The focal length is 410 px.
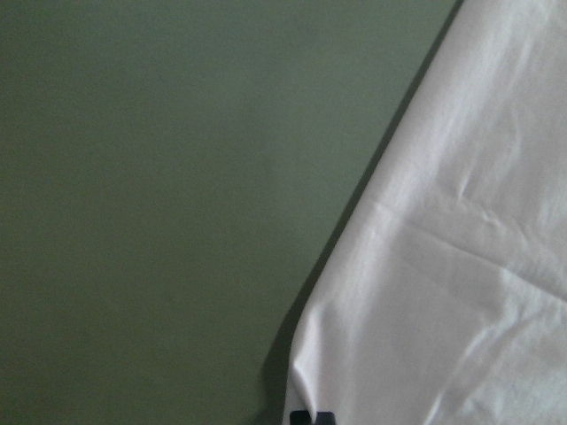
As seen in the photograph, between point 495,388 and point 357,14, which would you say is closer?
point 495,388

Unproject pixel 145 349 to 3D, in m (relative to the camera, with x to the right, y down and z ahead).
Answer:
(-0.056, 0.054, 0.166)

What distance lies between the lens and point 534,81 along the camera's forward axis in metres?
0.188

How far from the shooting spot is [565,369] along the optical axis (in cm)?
17.1

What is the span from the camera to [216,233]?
173 millimetres

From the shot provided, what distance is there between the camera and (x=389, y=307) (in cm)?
17.2

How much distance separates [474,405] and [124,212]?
16.4 centimetres

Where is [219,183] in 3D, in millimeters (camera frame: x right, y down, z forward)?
(-28, -13, 176)

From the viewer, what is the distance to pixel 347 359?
6.62 inches

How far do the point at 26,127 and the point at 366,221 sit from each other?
0.152m

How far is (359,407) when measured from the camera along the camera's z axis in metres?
0.166

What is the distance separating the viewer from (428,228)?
0.177 metres

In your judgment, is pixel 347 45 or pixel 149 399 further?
pixel 347 45

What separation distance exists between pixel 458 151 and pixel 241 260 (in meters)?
0.106

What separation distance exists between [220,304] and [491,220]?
121mm

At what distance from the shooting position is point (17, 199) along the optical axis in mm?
173

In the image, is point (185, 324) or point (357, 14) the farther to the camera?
point (357, 14)

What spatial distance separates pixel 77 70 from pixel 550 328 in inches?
9.14

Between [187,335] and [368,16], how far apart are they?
0.162m

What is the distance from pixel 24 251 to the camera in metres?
0.170

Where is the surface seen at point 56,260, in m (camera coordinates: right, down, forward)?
(-0.094, 0.019, 0.170)
